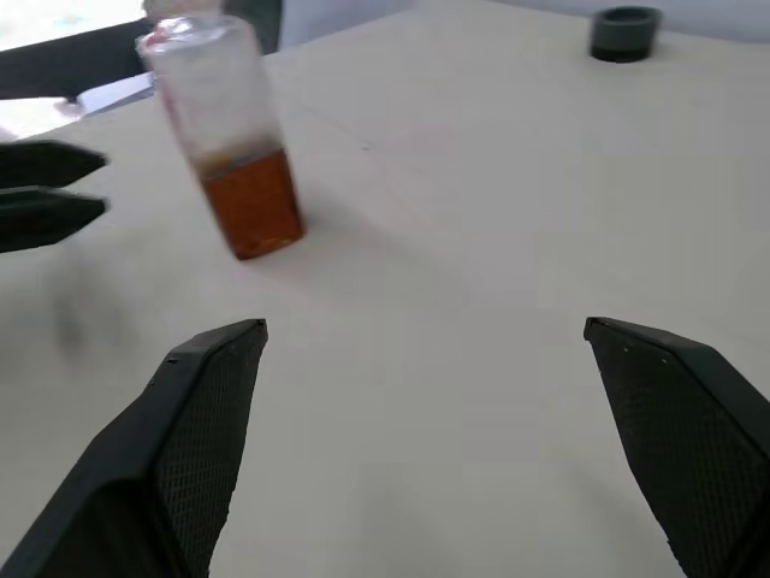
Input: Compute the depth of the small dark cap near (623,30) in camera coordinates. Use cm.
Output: roughly 46.6 cm
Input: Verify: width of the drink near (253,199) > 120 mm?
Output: no
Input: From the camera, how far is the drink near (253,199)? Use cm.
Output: roughly 29.4 cm
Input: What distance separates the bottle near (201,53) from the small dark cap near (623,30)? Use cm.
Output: roughly 43.0 cm
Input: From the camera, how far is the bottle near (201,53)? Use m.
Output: roughly 0.233 m
